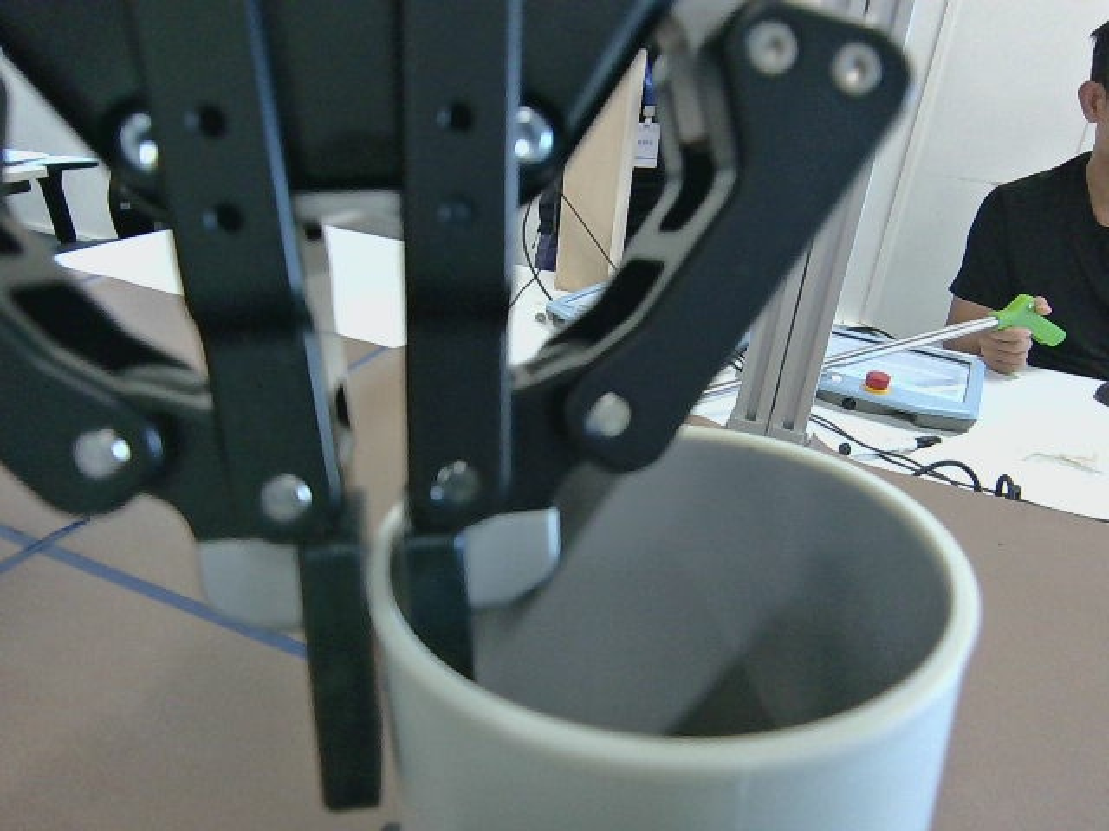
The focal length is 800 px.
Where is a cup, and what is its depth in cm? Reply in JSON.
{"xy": [740, 653], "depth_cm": 15.5}
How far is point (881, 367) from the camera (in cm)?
109.5
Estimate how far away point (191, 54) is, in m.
0.08
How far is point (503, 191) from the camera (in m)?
0.09
